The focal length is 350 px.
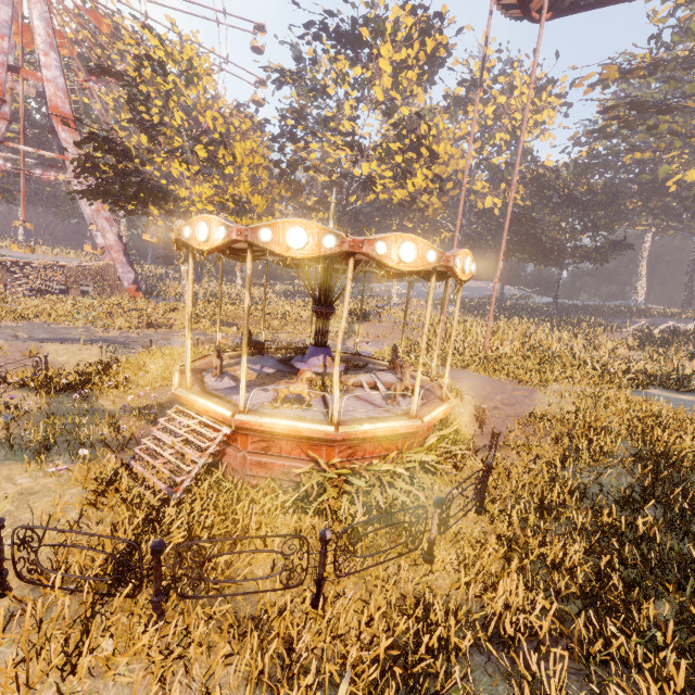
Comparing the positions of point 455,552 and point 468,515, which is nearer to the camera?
point 455,552

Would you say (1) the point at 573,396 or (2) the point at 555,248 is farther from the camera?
(2) the point at 555,248

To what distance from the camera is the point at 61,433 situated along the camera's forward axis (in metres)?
8.03

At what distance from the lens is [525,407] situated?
1150 centimetres

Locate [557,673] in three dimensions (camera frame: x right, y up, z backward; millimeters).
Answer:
(2238, -3476, -3701)

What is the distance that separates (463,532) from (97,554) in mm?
6114

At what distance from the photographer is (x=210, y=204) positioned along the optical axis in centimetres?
2519

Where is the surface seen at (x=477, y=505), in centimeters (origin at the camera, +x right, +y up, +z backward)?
(268, -327, -718)

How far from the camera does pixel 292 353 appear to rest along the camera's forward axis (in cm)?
1357

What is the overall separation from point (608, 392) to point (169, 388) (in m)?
15.1

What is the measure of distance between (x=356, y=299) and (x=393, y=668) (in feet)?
217

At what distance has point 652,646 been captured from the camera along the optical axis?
3.90 m

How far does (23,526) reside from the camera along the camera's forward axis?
13.5ft

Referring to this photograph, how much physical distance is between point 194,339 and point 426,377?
17.0m

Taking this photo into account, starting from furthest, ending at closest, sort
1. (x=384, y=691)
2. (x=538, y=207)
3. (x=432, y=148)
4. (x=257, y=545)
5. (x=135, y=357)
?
(x=538, y=207) → (x=432, y=148) → (x=135, y=357) → (x=257, y=545) → (x=384, y=691)

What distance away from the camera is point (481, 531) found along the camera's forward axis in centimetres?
693

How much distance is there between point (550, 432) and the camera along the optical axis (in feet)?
30.4

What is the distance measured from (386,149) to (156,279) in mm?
41264

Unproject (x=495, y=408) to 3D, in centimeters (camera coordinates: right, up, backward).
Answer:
(494, -205, -1159)

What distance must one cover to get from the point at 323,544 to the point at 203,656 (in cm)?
179

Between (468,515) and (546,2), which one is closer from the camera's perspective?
(468,515)

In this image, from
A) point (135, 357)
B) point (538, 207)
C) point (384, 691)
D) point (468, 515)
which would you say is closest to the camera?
point (384, 691)

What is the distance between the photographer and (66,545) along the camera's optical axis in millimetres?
4137
